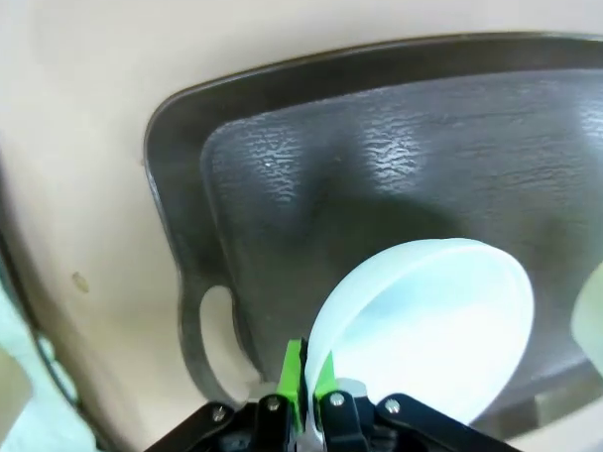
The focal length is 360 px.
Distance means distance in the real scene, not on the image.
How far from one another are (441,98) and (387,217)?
7.0 centimetres

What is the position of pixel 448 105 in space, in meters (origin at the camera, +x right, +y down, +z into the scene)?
(0.078, -0.063, 0.172)

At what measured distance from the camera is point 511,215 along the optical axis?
0.630 feet

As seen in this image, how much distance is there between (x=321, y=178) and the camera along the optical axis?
0.180m

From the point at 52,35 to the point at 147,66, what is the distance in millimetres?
65

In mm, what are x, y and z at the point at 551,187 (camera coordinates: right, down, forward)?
(158, -24, 188)

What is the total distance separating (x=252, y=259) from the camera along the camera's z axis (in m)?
0.191

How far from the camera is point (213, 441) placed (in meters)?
0.091

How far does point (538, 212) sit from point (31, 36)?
318mm

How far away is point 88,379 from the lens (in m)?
0.217

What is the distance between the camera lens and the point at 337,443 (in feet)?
0.285

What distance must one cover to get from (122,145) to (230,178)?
6.0 cm

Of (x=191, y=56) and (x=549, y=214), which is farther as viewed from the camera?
(x=549, y=214)

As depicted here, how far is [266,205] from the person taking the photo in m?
0.183

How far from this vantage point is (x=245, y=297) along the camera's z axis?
7.84 inches

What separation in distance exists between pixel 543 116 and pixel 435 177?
8.2cm

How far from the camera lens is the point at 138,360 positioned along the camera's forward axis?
214mm

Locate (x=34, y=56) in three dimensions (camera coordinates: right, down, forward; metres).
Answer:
(-0.146, -0.094, 0.143)

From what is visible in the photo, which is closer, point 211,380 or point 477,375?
point 477,375

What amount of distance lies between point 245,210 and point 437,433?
0.136 metres
